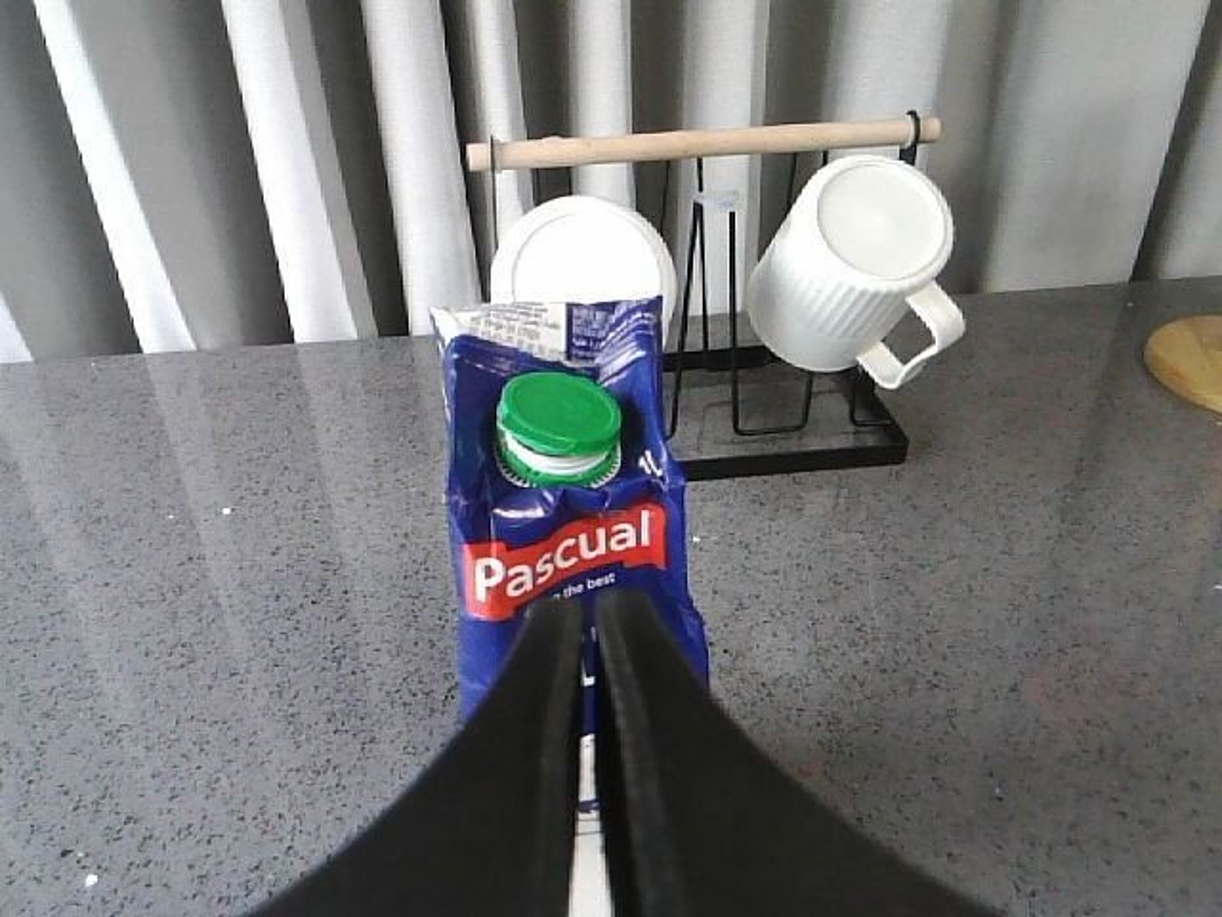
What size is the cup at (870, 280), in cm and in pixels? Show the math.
Actual size ≈ 11.0 cm
Edges: (818, 369), (930, 182)
Size in pixels = √((930 − 818)² + (369 − 182)²) = 218 px
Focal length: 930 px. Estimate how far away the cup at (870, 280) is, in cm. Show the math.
Depth = focal length × actual size ÷ size in pixels = 930 × 11.0 ÷ 218 = 46.9 cm
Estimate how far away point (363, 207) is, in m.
0.641
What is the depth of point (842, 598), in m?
0.437
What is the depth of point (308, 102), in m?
0.584
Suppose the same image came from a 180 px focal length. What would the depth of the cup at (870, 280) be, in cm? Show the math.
Depth = focal length × actual size ÷ size in pixels = 180 × 11.0 ÷ 218 = 9.1 cm
